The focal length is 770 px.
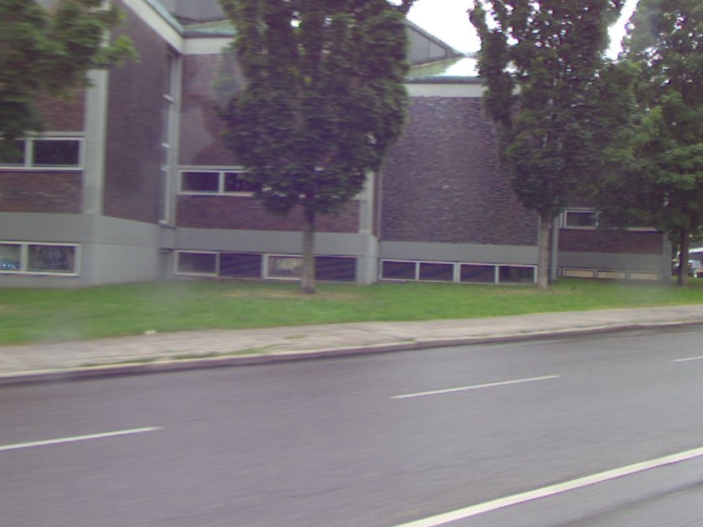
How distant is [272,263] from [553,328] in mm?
14389

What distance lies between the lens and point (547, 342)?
45.4 feet

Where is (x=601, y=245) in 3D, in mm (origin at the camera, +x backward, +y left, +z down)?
(-40600, -12667, -930)

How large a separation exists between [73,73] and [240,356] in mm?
7843

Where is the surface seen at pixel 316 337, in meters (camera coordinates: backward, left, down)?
(-13.12, 0.61, 1.20)

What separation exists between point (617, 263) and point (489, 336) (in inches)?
1103

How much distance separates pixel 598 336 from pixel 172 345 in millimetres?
8095

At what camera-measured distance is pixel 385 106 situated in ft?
66.3

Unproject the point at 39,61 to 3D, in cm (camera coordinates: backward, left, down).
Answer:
(-1379, 581, -362)

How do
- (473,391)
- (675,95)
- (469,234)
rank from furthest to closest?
1. (675,95)
2. (469,234)
3. (473,391)

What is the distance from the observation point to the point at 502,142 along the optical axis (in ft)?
92.7

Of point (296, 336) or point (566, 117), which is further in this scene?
point (566, 117)

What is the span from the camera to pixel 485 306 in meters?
19.3

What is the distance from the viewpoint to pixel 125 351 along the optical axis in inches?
427

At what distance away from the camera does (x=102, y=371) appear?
9928 millimetres

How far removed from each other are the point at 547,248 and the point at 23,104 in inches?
993

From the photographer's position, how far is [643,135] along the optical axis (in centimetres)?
3122

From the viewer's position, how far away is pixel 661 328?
55.3 ft

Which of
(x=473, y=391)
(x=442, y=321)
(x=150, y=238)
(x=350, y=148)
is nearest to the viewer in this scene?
(x=473, y=391)

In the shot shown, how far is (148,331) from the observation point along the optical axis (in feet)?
42.4

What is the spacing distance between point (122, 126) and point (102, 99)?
1.46 meters

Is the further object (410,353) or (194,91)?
(194,91)
